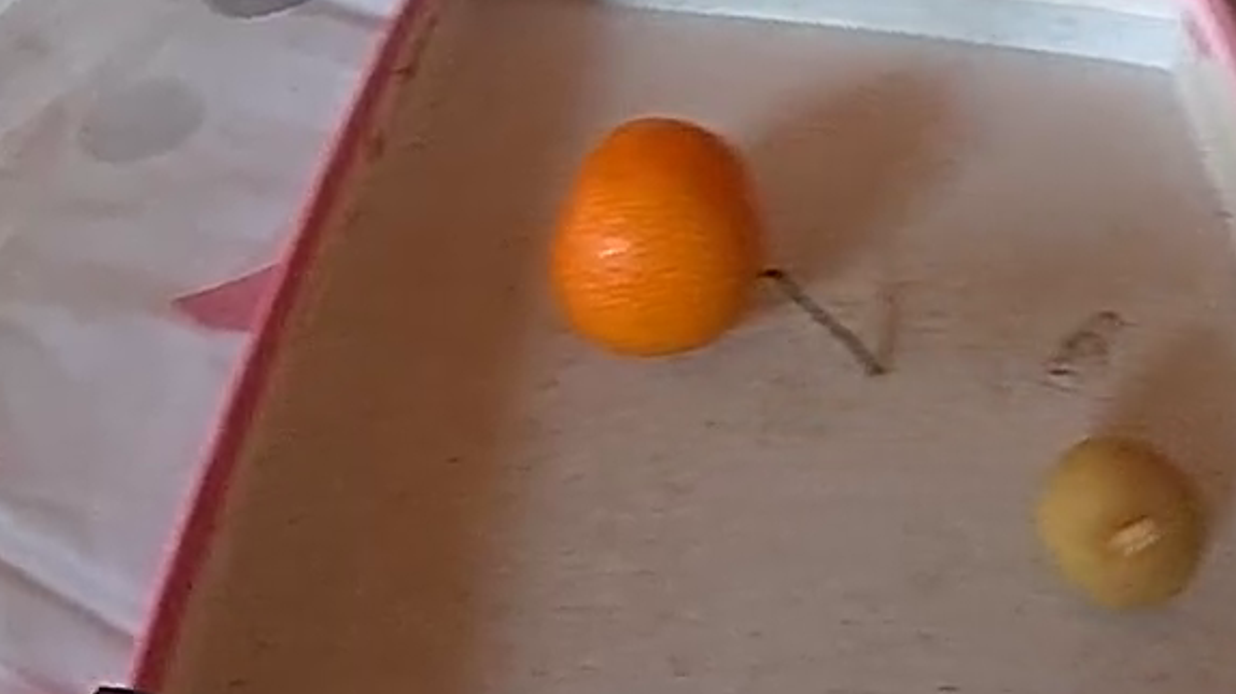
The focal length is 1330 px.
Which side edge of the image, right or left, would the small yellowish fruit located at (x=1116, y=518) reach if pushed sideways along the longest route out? left
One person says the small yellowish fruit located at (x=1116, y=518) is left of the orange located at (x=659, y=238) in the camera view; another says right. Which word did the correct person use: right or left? right
